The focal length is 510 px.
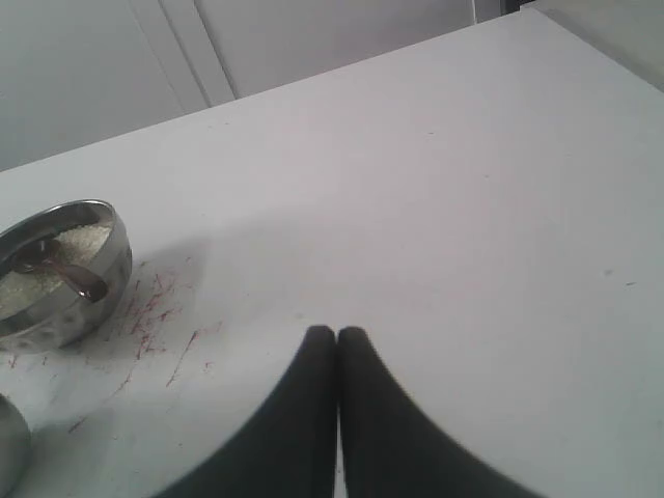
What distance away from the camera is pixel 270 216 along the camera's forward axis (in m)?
0.465

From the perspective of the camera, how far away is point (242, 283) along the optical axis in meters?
0.399

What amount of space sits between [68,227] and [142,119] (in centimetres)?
62.9

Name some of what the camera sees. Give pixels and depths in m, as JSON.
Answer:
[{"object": "spoon", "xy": [63, 271], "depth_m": 0.361}]

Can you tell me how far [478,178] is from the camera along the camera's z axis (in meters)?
0.421

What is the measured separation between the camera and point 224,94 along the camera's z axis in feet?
3.226

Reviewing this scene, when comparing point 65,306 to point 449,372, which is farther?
point 65,306

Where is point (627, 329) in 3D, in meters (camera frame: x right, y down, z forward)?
(0.160, 0.056, 0.278)

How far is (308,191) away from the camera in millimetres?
480

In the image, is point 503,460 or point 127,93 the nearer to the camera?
point 503,460

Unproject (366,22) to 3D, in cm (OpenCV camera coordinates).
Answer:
(6.5, -35.8, 90.6)

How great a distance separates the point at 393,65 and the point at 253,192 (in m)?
0.282

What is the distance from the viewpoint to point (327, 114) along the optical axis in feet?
1.982

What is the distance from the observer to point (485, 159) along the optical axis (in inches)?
17.38

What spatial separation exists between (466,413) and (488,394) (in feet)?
0.052

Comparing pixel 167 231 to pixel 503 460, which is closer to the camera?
pixel 503 460

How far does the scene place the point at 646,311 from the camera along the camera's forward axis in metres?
0.283

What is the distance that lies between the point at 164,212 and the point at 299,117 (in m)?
0.199
